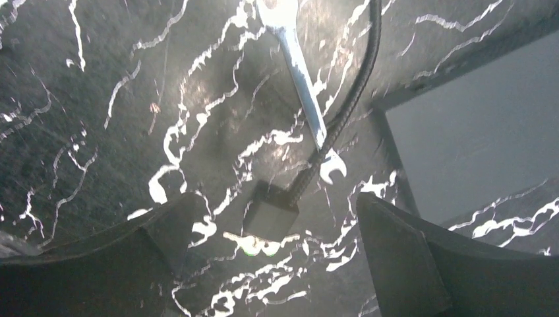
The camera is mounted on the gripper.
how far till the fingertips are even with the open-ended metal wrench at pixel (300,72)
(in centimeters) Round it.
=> about 8 centimeters
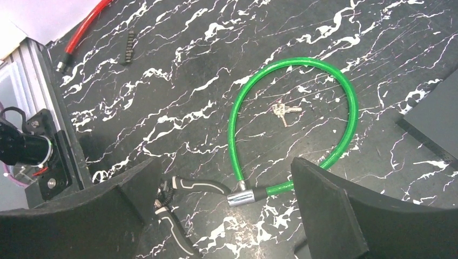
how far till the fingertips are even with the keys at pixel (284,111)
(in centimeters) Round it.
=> about 18 centimeters
